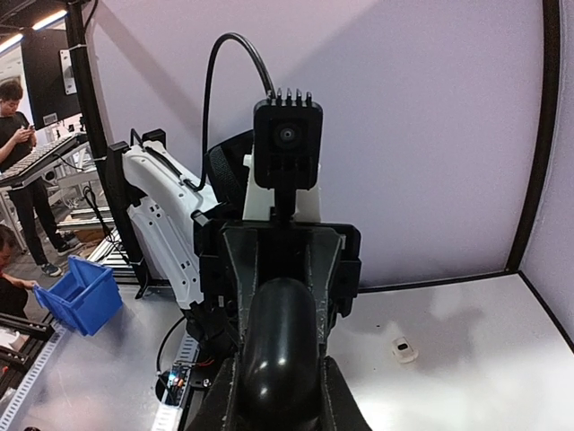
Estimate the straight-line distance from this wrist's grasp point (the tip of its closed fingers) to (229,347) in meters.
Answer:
0.484

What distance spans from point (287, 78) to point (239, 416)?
1.805 feet

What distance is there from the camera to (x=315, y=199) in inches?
7.66

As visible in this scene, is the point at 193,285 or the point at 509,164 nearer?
the point at 193,285

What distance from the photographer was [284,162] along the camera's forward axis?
6.43 inches

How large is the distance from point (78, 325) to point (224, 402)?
72.2cm

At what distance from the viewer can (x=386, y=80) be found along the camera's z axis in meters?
0.511

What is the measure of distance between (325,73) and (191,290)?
0.441 m

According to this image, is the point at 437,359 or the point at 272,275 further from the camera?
the point at 437,359

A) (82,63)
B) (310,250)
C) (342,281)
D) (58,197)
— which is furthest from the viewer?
(58,197)

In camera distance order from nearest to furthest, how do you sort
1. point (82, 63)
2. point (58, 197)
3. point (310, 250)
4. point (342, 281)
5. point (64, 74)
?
point (310, 250) < point (342, 281) < point (82, 63) < point (64, 74) < point (58, 197)

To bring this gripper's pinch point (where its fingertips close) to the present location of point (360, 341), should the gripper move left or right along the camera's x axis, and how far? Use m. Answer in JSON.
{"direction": "right", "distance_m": 0.160}

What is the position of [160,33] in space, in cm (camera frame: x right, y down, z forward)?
(-22.6, -34.8, 48.7)

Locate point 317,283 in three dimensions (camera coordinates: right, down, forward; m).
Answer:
(0.018, 0.032, 0.143)

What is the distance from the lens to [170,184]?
0.358 m

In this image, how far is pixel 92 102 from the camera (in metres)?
0.545

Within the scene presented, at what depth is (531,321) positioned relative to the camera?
1.619ft

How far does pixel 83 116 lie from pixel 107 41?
16.8cm

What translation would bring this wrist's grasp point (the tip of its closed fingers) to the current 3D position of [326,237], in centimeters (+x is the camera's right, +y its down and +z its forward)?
(2.6, -4.0, 7.9)

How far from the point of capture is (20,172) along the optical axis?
51.0cm

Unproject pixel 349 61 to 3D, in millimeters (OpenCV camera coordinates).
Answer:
(128, -281, 501)

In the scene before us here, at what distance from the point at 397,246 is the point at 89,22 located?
2.790ft

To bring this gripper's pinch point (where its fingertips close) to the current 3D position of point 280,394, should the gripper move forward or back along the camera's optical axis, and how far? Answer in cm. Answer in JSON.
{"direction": "back", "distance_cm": 2.8}

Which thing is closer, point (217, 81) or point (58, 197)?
point (217, 81)

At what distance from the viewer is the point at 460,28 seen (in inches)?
17.49

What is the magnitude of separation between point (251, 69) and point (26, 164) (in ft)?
1.874

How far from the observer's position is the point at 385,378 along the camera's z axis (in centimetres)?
47.3
